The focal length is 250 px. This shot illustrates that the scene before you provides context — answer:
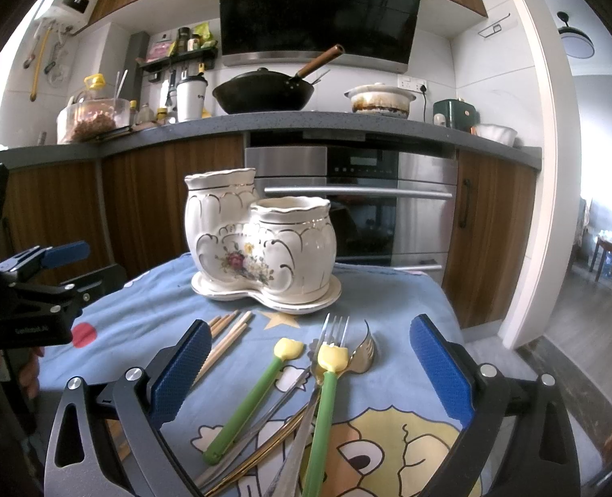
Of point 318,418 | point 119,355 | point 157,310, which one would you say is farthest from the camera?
point 157,310

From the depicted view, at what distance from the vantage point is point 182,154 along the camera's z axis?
21.58 inches

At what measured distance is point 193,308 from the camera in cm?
26.6

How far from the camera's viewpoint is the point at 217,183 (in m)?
0.232

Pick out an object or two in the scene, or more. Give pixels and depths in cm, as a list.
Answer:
- steel oven (352, 210): 62.4 cm
- spoon (364, 353): 18.6 cm
- white floral ceramic utensil holder (259, 239): 23.1 cm
- steel fork (332, 330): 22.2 cm

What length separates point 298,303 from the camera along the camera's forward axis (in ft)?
0.819

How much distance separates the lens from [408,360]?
7.30 inches

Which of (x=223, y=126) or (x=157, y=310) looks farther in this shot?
(x=223, y=126)

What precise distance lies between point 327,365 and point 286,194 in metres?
0.451

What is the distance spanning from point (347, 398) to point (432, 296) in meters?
0.186

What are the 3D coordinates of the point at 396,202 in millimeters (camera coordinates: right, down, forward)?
(241, -123, 622)

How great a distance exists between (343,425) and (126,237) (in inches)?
29.53

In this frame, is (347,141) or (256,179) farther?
(347,141)

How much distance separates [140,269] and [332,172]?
628mm

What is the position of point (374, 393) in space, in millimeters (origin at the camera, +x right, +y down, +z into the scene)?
(50, 108, 157)

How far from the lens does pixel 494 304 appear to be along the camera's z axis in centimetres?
77.5

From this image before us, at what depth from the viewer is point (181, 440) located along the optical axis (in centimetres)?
11.1

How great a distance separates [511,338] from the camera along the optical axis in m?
0.740
